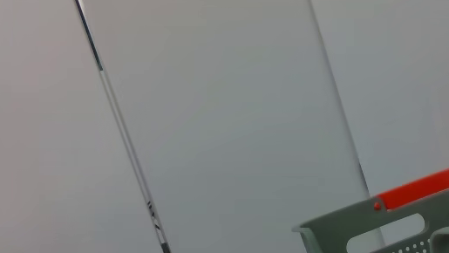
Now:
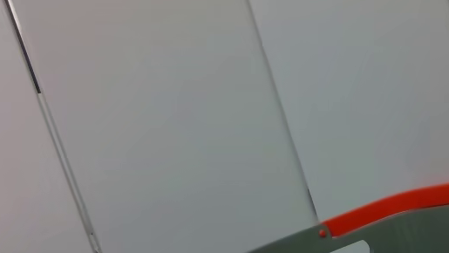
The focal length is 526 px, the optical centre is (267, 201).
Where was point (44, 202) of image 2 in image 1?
[108, 176]
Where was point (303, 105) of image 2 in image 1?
[356, 79]
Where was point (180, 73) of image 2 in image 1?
[234, 49]
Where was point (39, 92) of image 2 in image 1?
[101, 69]
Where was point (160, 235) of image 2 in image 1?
[215, 208]
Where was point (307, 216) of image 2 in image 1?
[358, 193]
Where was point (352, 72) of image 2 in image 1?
[408, 44]
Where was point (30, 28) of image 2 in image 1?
[92, 7]
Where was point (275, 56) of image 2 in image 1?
[328, 30]
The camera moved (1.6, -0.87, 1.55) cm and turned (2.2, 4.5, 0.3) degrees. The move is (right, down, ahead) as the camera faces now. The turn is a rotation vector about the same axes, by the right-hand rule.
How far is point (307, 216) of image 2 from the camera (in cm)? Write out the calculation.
Same point in image 1: (358, 193)
Lens distortion: small
Without the rotation = (358, 193) rotated by (-2.2, -4.5, -0.3) degrees = (316, 213)
Parallax in x = 316 − 307 = 9 px, too small to triangulate
Depth ≈ 91.6 cm
